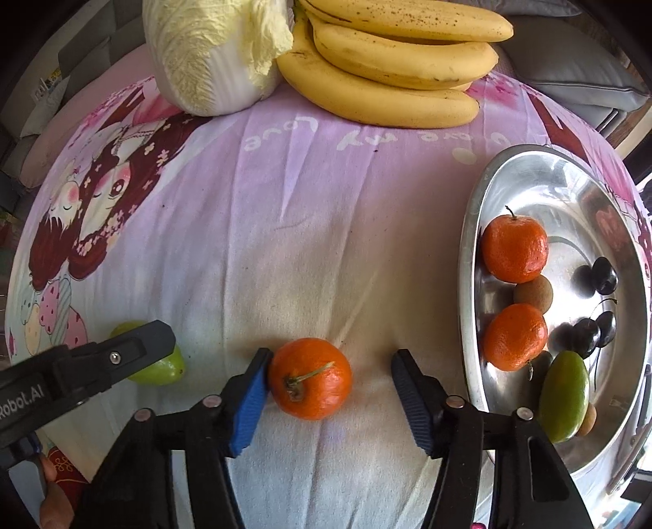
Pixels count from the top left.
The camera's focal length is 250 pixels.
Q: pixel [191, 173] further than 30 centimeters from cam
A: no
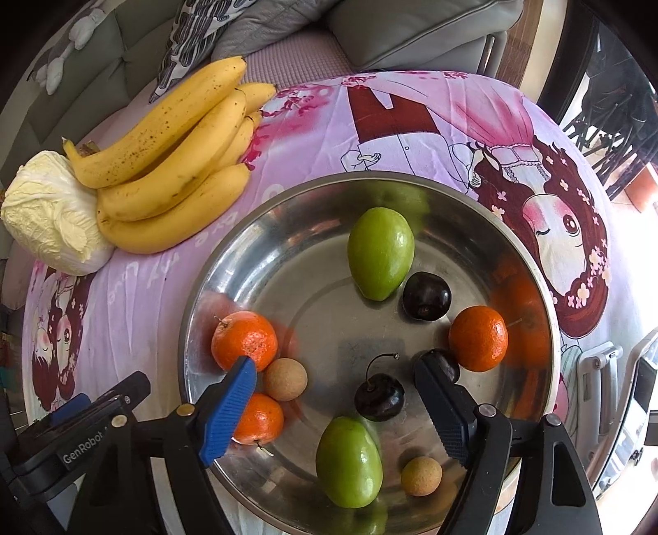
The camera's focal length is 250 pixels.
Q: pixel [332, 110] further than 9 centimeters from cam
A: yes
